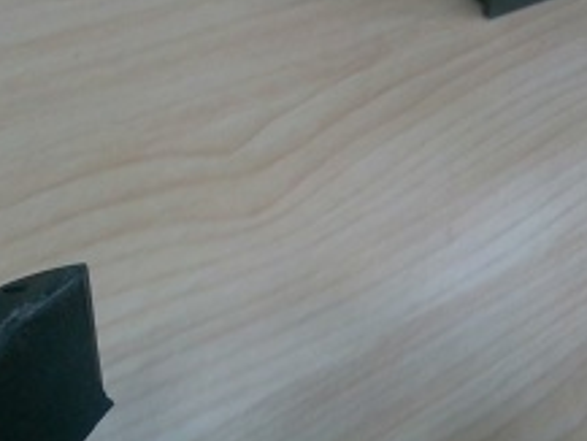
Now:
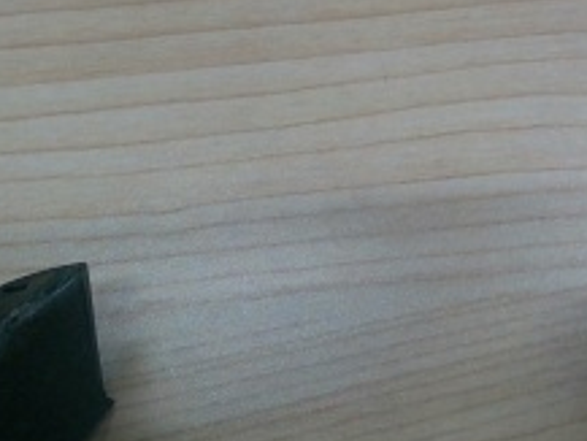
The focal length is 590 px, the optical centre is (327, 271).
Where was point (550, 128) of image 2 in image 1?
hidden
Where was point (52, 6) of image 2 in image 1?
out of view
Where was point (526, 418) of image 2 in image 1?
out of view
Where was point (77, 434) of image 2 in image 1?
on the gripper
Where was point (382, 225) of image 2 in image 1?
out of view
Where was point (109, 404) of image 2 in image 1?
on the gripper
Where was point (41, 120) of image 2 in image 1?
out of view
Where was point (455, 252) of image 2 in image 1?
out of view
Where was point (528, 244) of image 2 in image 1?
out of view
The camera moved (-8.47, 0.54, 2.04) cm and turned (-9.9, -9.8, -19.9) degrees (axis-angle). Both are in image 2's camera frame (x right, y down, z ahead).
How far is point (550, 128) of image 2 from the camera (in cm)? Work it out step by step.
Match in image 1: hidden, so can't triangulate
Depth ≈ 11.9 cm
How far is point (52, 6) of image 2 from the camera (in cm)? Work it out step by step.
Match in image 1: out of view, so can't triangulate
Depth ≈ 13.3 cm
